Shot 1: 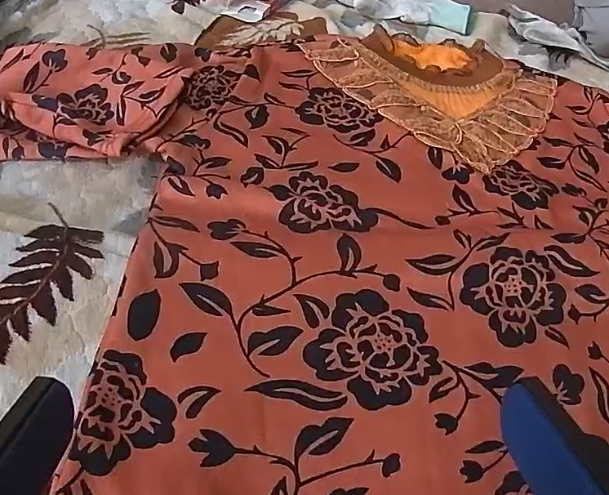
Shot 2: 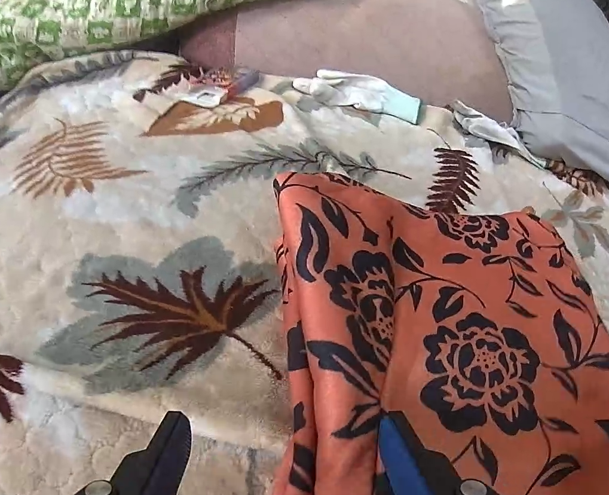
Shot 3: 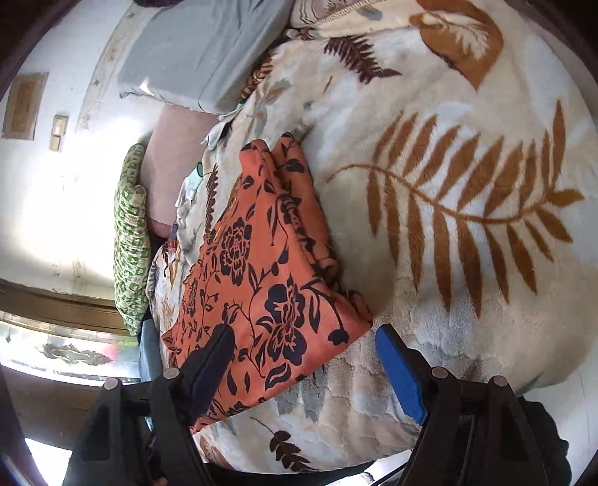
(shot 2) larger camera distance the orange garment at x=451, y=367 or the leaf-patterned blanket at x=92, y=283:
the leaf-patterned blanket
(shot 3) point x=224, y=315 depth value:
25 cm
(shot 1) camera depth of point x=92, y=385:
24 cm
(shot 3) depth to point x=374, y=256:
15 cm
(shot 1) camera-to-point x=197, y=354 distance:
26 cm
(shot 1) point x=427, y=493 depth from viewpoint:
22 cm
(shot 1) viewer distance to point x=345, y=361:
27 cm
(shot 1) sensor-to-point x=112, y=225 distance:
34 cm
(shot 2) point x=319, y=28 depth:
49 cm
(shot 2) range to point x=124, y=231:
26 cm
